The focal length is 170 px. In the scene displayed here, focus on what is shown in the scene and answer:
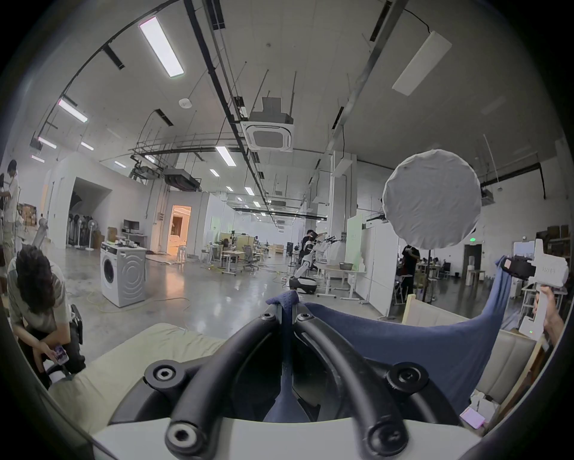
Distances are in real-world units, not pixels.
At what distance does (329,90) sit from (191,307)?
224.28 inches

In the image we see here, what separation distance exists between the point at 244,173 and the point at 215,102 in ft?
12.184

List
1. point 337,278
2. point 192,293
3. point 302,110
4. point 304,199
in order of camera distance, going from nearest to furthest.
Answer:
point 192,293 < point 302,110 < point 337,278 < point 304,199

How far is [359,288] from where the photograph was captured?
3910 mm

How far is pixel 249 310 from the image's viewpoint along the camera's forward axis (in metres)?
2.655

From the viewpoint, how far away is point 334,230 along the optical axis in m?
5.968

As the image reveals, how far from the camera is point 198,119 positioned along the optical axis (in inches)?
179.62

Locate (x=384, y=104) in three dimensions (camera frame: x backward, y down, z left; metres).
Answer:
(-3.400, -3.543, -2.748)

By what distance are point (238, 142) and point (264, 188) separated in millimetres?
4240

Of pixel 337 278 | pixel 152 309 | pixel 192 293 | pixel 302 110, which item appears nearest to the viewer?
pixel 152 309

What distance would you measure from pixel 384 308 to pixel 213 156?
780.3 cm

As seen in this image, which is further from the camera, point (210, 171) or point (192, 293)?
point (210, 171)

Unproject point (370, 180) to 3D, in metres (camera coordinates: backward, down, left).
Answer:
(-6.547, -2.166, -3.572)

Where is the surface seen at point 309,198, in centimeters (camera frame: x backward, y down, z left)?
(-772.0, -148.9, -104.4)

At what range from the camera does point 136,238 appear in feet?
16.823

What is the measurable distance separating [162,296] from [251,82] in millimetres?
5329

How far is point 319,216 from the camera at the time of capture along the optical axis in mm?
7446

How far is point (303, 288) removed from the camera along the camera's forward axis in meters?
3.929

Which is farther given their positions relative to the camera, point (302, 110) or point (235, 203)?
point (235, 203)

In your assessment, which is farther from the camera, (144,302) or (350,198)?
(350,198)

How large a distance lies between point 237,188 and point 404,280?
7263mm

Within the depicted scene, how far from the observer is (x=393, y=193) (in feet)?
3.588

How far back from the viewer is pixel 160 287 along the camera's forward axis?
8.913 feet
